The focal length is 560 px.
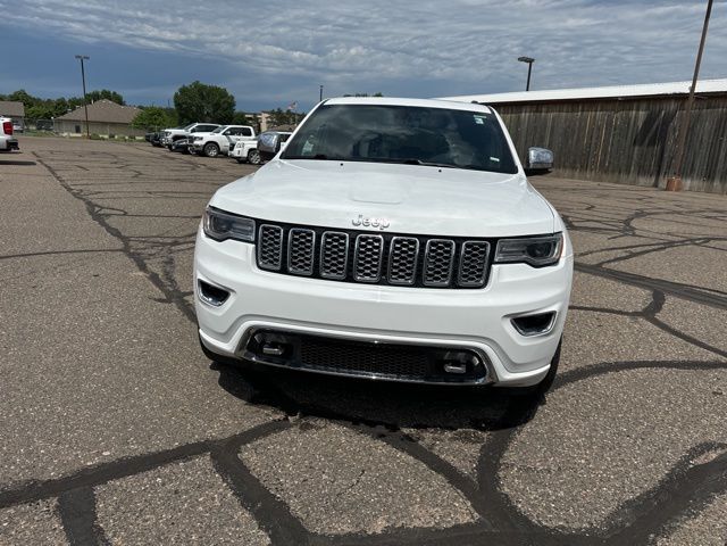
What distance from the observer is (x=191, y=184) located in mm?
14312

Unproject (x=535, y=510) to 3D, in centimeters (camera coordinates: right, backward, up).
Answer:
(72, -234, -99)

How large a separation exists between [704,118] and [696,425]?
2241cm

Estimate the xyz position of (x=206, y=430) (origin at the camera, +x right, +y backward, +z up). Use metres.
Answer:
(-0.79, -2.82, -0.79)

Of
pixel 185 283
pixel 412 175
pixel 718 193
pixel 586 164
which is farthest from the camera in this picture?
pixel 586 164

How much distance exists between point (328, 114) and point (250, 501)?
3158mm

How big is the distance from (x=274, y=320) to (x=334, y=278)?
13.4 inches

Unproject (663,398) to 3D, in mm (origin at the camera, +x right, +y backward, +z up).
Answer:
(1812, -3375, -757)

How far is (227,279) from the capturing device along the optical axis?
8.73 ft

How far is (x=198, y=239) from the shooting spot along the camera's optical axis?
2.98 metres

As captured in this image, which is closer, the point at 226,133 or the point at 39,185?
the point at 39,185

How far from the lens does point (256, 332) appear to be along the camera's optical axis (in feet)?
8.69

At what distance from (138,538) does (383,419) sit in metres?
1.32

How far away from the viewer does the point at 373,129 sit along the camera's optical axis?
425 centimetres

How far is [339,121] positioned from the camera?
4383mm

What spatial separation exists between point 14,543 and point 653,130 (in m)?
25.8

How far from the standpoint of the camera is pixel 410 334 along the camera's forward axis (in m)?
2.50

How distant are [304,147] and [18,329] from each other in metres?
2.42

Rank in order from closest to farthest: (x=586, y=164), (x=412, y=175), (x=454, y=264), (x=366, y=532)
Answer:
(x=366, y=532), (x=454, y=264), (x=412, y=175), (x=586, y=164)

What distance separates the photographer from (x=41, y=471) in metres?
2.44

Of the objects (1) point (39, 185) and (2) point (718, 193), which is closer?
(1) point (39, 185)

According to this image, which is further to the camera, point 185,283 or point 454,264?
point 185,283

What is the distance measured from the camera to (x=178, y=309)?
14.7 feet
